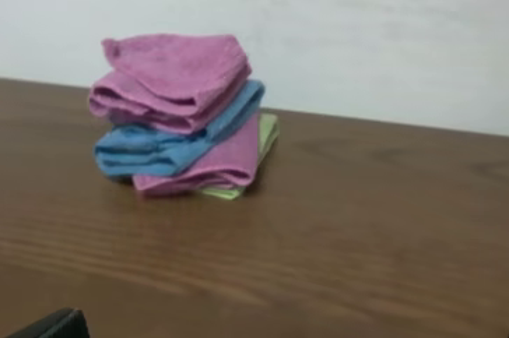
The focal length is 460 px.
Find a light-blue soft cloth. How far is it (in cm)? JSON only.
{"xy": [140, 150], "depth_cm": 40.6}
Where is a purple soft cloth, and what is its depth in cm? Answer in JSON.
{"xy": [224, 171], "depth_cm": 41.4}
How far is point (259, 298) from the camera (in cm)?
33.1
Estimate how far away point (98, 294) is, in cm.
32.3
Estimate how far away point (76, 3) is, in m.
0.64
